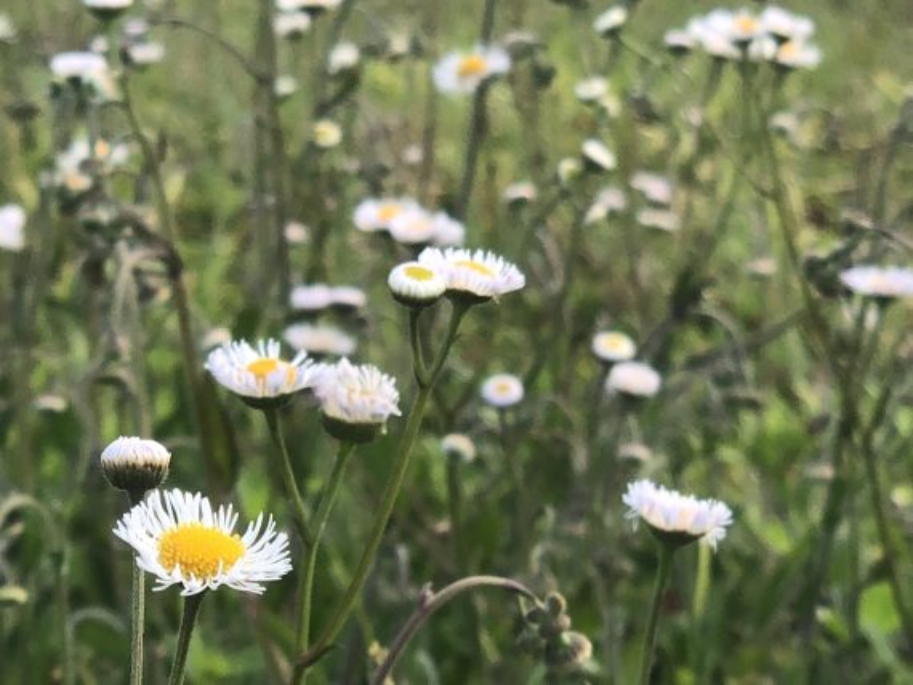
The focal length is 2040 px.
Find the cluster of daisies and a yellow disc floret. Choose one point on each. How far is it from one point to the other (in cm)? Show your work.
Cluster of daisies: pixel (750, 37), depth ≈ 45.8 cm
Yellow disc floret: pixel (199, 551), depth ≈ 24.3 cm
Gap in the image plane ≈ 13.4 cm
Depth gap = 45.8 - 24.3 = 21.5 cm
Straight-line distance = √(gap in the image plane² + depth gap²) = √(13.4² + 21.5²) = 25.3 cm
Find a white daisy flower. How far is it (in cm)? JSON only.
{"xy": [202, 544], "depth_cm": 24.4}
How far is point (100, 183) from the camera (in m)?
0.433
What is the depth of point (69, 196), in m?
0.434
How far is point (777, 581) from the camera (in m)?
0.450
